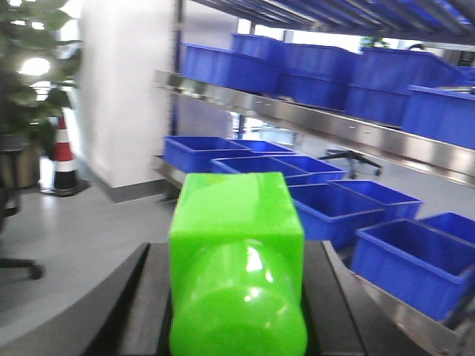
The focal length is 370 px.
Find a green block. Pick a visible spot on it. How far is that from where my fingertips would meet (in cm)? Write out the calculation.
Where the fingertips would meet: pixel (228, 254), depth ~ 12.0 cm
Green block: pixel (236, 223), depth ~ 8.7 cm
Ahead = object depth - fingertip depth = 8.7 - 12.0 = -3.3 cm
Right of the fingertips ~ 0.2 cm
Down from the fingertips ~ -1.6 cm
Total distance = sqrt(ahead**2 + right**2 + down**2) = sqrt((-3.3)**2 + 0.2**2 + (-1.6)**2) = 3.7 cm
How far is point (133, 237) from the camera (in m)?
2.260
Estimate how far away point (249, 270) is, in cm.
7.8
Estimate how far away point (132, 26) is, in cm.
224.8
